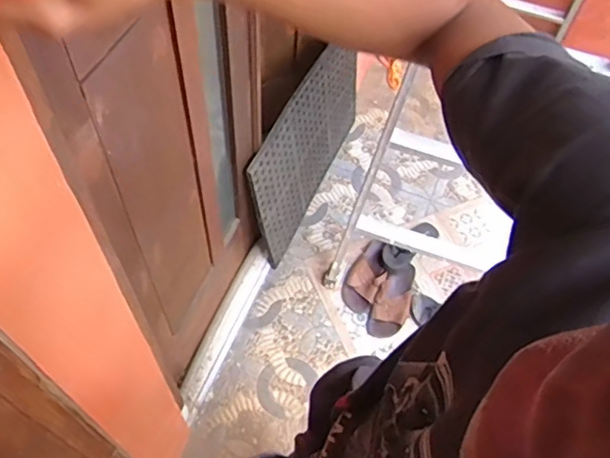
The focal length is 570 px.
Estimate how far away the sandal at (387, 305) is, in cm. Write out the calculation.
Endpoints: (408, 264), (381, 338)
Actual span ≈ 24.3 cm
Apparent span = √((408 − 381)² + (338 − 264)²) = 79 px
Distance from the camera = focal length × actual span / apparent span = 570 × 24.3 / 79 = 175.3 cm
